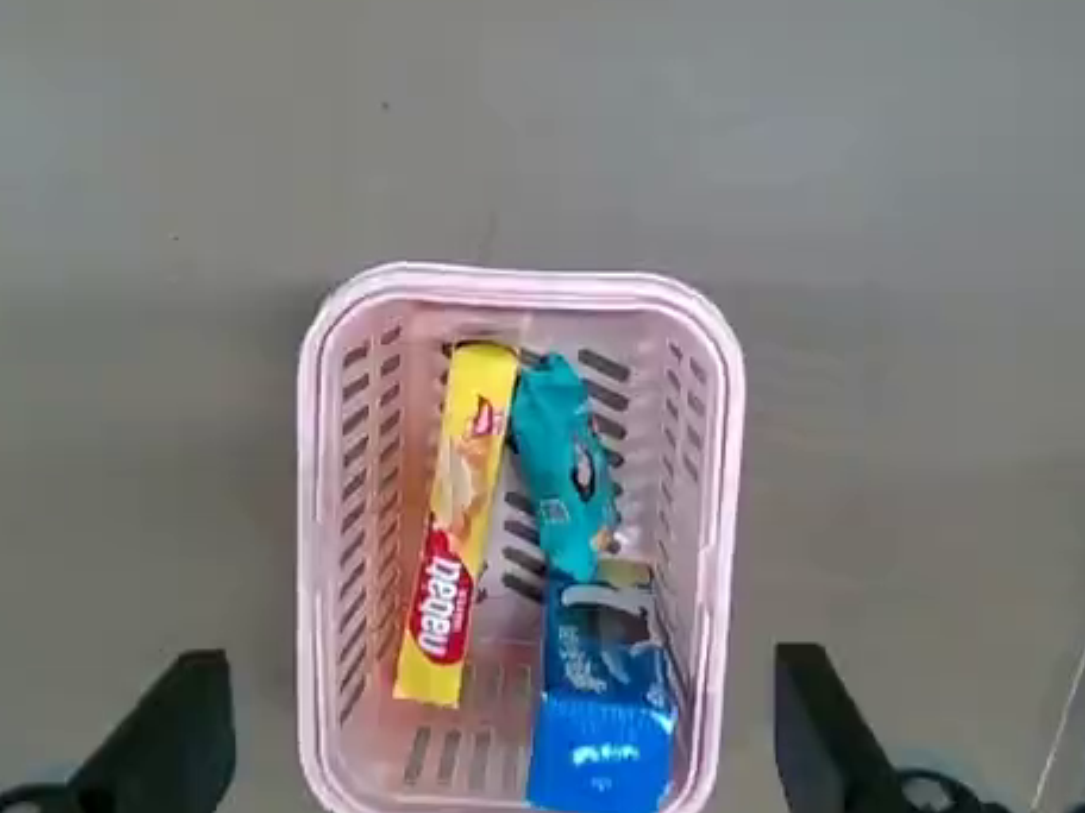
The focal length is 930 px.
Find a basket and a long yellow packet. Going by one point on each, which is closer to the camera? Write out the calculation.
Basket: at (524, 279), depth ≈ 40.4 cm
Long yellow packet: at (446, 528), depth ≈ 47.8 cm
Depths: 40.4 < 47.8
Answer: basket
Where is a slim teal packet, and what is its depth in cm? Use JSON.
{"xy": [565, 469], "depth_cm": 52.0}
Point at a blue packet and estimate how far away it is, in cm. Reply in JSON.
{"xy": [596, 738], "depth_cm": 40.2}
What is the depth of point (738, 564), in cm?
57.9
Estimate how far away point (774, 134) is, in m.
0.543
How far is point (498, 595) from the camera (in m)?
0.585
